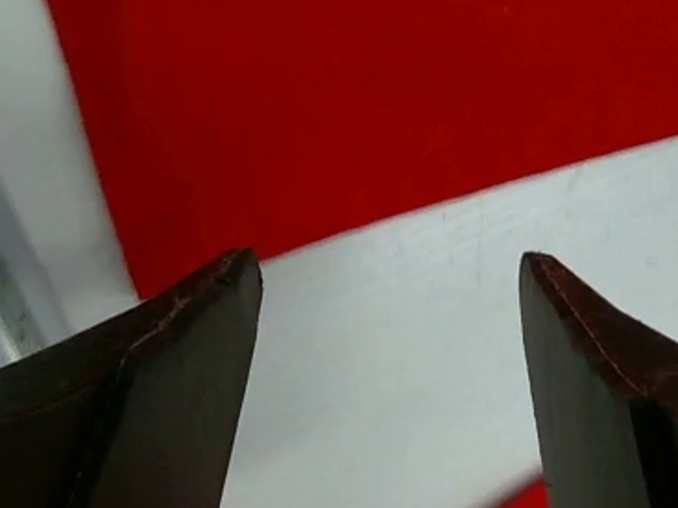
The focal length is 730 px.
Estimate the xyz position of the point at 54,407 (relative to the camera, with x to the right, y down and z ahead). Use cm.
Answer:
(-2.7, 1.5, 7.5)

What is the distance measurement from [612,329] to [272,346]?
157 mm

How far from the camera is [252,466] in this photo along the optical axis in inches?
9.95

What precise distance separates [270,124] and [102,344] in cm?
13.5

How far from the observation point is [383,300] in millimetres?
248

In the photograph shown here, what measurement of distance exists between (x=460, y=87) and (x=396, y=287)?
0.070 meters

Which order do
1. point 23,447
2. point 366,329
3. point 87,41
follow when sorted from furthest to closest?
point 366,329 > point 87,41 > point 23,447

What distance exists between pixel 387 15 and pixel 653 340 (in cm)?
15.7

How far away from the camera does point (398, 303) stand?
0.249m

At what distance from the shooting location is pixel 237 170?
224 millimetres

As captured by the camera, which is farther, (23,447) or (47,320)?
(47,320)

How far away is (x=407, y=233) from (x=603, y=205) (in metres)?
0.076

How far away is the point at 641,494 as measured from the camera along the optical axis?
0.067 m

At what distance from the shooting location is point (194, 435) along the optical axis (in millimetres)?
113

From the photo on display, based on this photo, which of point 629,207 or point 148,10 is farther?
point 629,207

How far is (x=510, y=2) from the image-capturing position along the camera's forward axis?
0.229 meters

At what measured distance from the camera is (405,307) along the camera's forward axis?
25.0 centimetres

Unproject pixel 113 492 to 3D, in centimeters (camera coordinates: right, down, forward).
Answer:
(-2.5, 2.6, 8.6)

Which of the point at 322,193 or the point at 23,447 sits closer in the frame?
the point at 23,447

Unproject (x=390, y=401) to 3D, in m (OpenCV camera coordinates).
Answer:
(0.019, 0.051, 0.259)

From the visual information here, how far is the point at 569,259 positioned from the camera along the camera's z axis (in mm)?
261

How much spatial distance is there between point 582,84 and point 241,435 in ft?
0.545

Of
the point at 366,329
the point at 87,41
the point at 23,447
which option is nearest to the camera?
the point at 23,447
